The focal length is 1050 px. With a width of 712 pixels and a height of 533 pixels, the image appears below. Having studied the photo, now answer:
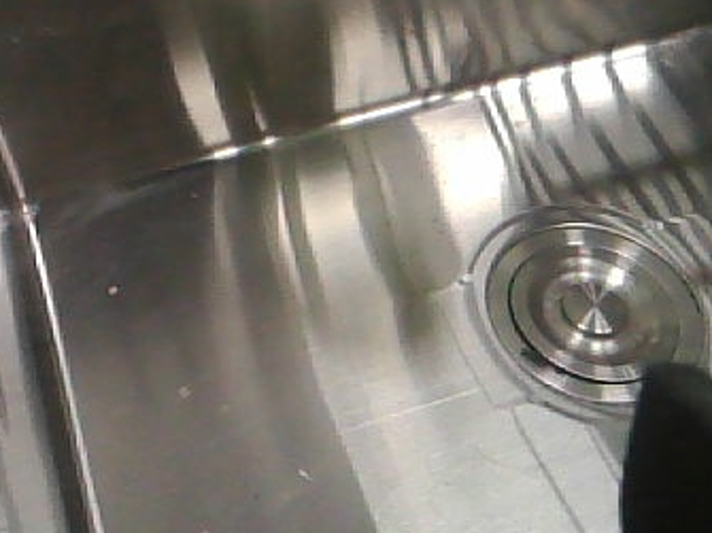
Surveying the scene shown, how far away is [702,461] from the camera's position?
98 mm

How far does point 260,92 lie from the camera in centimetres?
48.8

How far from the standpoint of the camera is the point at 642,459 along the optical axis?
109 mm

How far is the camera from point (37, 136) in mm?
501

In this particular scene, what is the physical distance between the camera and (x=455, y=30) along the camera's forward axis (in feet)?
1.845

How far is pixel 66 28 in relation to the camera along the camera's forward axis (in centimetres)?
48.0

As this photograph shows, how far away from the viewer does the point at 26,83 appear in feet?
1.615

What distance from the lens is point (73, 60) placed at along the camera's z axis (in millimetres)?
499

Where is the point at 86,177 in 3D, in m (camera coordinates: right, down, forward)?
(-0.117, -0.038, 0.444)

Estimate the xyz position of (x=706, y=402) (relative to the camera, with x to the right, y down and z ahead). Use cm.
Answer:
(3.1, 1.2, 10.0)

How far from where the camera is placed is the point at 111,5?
48.1 centimetres
